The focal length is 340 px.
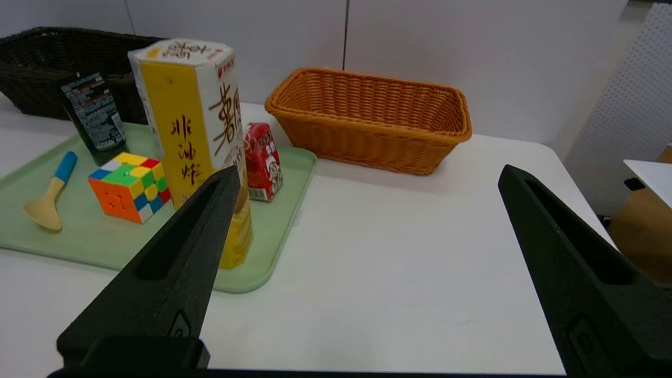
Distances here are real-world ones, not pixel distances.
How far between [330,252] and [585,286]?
0.32 meters

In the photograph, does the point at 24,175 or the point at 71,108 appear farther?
the point at 24,175

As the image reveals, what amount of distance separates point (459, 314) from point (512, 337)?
50 mm

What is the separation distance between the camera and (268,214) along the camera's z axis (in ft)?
1.40

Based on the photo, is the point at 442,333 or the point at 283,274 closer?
the point at 442,333

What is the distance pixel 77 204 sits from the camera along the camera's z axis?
0.41 metres

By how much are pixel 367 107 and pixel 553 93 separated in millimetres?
314

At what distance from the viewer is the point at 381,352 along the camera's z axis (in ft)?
0.97

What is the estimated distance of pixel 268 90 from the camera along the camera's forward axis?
2.154 ft

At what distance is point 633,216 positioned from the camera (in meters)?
1.11

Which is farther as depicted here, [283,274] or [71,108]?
[71,108]

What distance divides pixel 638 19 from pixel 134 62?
0.65 m

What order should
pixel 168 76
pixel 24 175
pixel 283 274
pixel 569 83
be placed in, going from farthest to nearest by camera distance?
pixel 569 83 → pixel 24 175 → pixel 283 274 → pixel 168 76

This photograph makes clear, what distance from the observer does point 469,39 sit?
1.775 feet

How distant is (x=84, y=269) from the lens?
0.34 meters

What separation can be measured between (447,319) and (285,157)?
0.33m

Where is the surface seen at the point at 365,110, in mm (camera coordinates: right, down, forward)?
(47, -148, 612)

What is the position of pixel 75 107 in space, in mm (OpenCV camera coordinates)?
(-324, -106, 415)

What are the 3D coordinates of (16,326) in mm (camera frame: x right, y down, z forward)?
(-277, 114, 292)

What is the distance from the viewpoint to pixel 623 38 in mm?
511

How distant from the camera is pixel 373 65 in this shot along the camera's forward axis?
59.1 centimetres

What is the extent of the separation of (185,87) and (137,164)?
21.5 cm

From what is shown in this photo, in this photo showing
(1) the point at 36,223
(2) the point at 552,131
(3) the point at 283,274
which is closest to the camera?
(3) the point at 283,274
